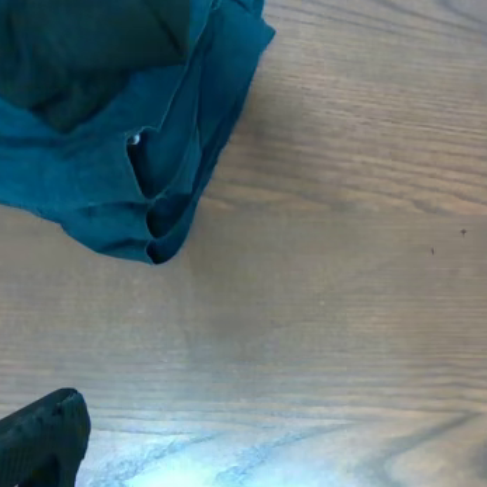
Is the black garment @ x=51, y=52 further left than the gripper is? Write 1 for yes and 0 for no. 1
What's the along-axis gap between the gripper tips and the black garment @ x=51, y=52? about 23.5 centimeters
